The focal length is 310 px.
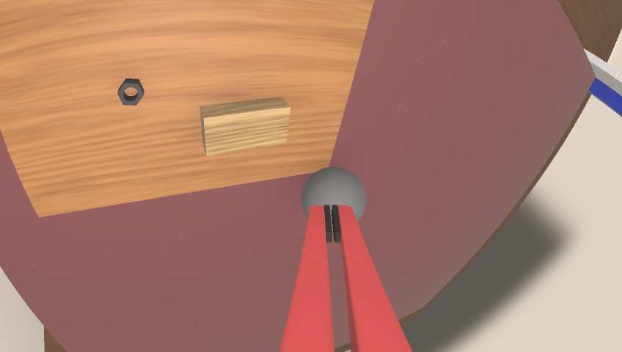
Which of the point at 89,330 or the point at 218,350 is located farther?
the point at 218,350

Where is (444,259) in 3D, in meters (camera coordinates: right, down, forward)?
(0.397, 0.249, 0.829)

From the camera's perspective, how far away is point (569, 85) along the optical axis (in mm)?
522

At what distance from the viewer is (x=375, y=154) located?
0.345 m

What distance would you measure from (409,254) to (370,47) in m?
0.502

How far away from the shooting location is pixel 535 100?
0.468 m

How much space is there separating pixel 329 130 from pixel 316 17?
0.365ft

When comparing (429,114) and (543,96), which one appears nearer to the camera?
(429,114)

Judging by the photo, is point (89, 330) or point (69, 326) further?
point (89, 330)

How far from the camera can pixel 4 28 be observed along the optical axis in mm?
103

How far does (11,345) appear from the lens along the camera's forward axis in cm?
40.6

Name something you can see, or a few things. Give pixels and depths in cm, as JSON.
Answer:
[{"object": "block", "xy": [244, 125], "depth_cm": 21.9}, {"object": "ball", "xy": [334, 191], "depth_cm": 27.3}, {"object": "nut", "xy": [133, 98], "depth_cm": 17.8}]

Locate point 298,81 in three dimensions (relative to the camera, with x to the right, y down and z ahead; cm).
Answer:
(-1.0, -7.6, 23.6)

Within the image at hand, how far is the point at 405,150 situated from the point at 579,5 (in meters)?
2.461

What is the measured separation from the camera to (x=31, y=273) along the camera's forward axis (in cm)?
22.0

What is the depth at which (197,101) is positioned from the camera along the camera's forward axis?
0.684 feet

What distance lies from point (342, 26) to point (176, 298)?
372mm
